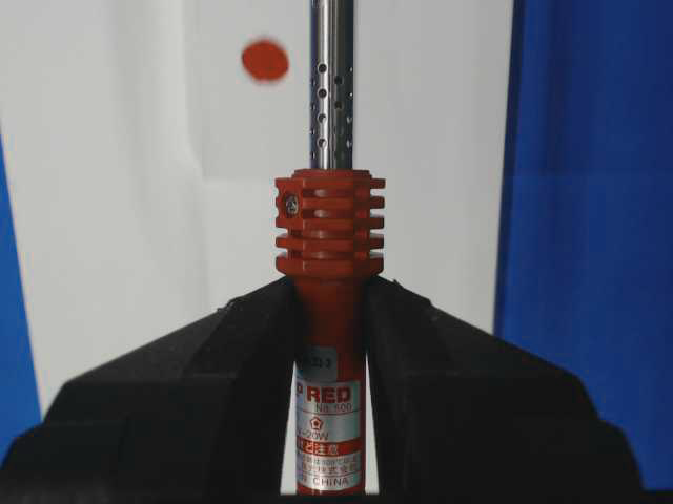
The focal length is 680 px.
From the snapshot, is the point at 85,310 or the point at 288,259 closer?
the point at 288,259

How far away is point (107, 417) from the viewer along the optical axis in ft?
0.243

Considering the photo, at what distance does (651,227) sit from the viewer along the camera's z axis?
0.352 m

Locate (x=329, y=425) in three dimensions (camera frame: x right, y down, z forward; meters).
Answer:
(-0.001, 0.037, 0.152)

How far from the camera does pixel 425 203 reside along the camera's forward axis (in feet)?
1.090

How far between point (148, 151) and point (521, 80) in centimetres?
17.5

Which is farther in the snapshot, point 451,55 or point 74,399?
point 451,55

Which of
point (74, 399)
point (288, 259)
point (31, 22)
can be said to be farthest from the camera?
point (31, 22)

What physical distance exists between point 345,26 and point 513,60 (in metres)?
0.191

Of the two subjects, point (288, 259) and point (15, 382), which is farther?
point (15, 382)

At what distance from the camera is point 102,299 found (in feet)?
1.074

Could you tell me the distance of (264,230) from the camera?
327 mm

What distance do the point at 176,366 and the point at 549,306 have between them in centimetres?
30.5

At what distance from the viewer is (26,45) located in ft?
0.951

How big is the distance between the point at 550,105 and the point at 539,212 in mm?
53

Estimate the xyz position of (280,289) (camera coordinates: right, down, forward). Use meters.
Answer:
(-0.010, 0.005, 0.135)

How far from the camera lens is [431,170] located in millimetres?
327

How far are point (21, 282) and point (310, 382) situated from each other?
0.719 feet

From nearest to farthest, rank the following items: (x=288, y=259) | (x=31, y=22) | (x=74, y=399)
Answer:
(x=74, y=399)
(x=288, y=259)
(x=31, y=22)

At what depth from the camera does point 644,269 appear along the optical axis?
0.360 metres

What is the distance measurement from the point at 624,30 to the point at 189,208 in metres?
0.219

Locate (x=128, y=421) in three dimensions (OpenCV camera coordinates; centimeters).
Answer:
(-2.2, 1.7, 7.3)

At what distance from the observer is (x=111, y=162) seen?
30.9cm
